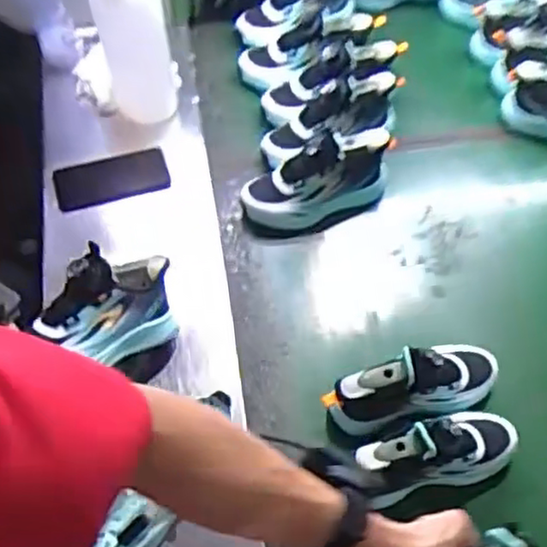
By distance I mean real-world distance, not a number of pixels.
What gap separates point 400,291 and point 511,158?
334 millimetres

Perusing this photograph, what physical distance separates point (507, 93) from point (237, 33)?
1.599ft

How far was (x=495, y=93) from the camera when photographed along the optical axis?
1181 mm

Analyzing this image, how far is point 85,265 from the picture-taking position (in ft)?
2.619

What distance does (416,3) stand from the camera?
1339 mm

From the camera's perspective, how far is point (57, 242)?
1021 millimetres

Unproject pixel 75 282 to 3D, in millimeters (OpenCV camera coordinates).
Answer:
(-221, 12, 797)

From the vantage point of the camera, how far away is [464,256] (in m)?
1.013

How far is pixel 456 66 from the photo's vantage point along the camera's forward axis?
1291 mm

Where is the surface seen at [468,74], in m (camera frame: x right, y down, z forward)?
(0.355, -0.361, 1.243)

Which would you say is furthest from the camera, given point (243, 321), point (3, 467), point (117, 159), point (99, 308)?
point (117, 159)

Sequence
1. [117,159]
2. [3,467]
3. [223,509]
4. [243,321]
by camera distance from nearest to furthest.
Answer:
[3,467] < [223,509] < [243,321] < [117,159]

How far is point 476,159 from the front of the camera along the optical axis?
114.5cm

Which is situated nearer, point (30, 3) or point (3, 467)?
point (3, 467)

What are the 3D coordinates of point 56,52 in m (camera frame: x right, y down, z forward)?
(-0.351, -0.358, 1.188)

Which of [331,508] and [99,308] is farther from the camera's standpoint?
[99,308]

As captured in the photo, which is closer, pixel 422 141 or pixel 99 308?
pixel 99 308

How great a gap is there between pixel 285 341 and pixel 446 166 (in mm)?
457

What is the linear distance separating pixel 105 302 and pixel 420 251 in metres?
0.461

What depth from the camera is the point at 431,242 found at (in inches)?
39.64

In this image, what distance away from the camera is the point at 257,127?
3.746 feet

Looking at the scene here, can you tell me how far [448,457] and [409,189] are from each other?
1.821 ft

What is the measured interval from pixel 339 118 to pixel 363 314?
11.99 inches
